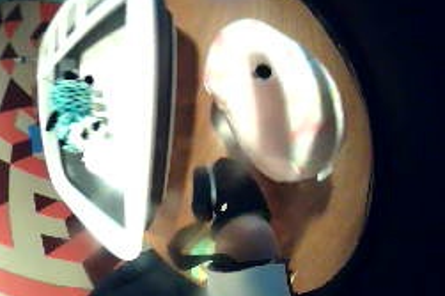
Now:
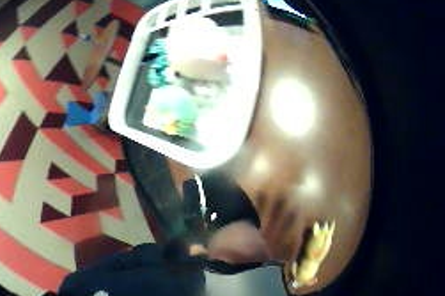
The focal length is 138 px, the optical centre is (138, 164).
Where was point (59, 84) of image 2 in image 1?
[14, 112]
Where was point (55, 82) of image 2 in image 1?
[10, 111]
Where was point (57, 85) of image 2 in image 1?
[13, 114]
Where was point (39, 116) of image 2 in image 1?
[7, 151]
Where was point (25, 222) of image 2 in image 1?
[33, 259]
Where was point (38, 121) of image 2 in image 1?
[7, 157]
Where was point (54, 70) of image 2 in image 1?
[4, 100]
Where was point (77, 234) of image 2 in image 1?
[81, 254]
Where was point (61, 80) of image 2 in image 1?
[14, 107]
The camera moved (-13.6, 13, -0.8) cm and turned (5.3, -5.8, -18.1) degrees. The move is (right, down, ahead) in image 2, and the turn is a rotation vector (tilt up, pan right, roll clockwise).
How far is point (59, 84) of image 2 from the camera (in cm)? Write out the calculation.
In image 1: (14, 112)
Lens distortion: too large to triangulate
Depth ≈ 186.5 cm
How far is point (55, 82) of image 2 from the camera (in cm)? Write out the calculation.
In image 1: (10, 111)
Lens distortion: too large to triangulate
Depth ≈ 181.6 cm
